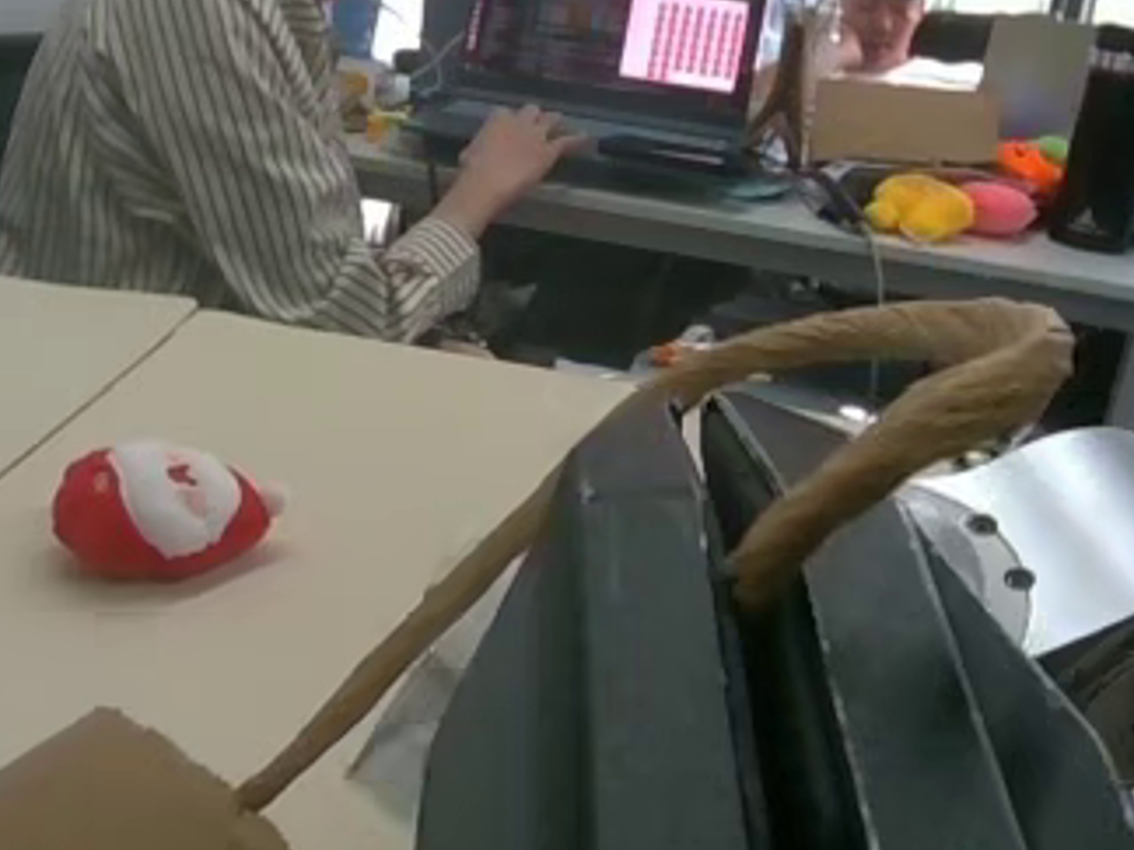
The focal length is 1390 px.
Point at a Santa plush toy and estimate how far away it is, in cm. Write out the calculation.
Pixel: (141, 508)
Edge pixels: (54, 510), (278, 510)
Size in the image = 278 - 54 = 224 px
Actual size ≈ 8.6 cm
Distance from the camera = focal length · actual size / size in the image = 1390 · 8.6 / 224 = 53.4 cm
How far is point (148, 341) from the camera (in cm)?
75.7
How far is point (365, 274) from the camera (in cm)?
100.1
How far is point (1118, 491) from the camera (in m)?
0.27
